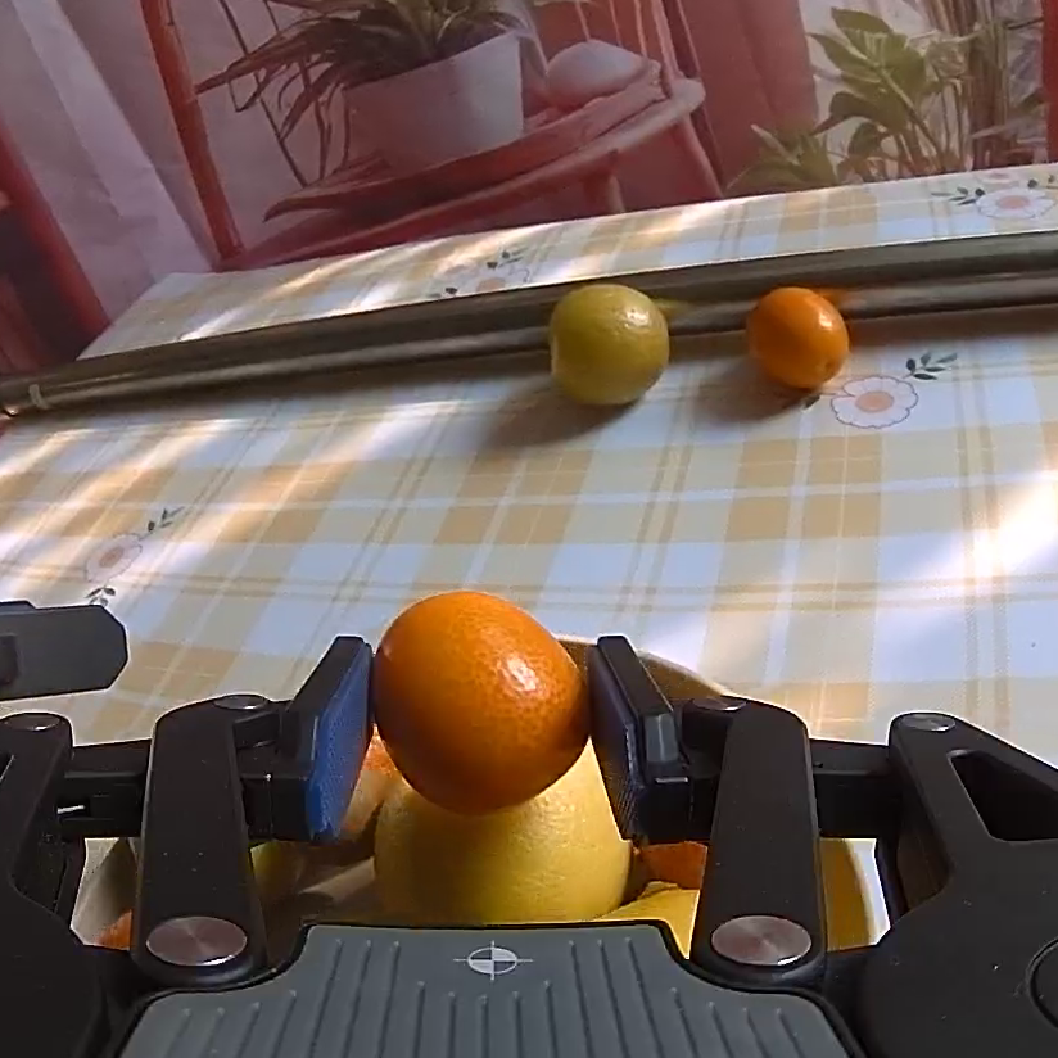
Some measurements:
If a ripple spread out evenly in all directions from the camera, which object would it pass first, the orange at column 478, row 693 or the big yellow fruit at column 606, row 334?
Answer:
the orange
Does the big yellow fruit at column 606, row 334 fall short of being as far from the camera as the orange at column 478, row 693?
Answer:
no
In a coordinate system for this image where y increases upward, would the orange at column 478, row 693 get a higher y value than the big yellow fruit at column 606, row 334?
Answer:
no
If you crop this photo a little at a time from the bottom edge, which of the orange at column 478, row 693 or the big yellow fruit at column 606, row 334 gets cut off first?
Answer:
the orange
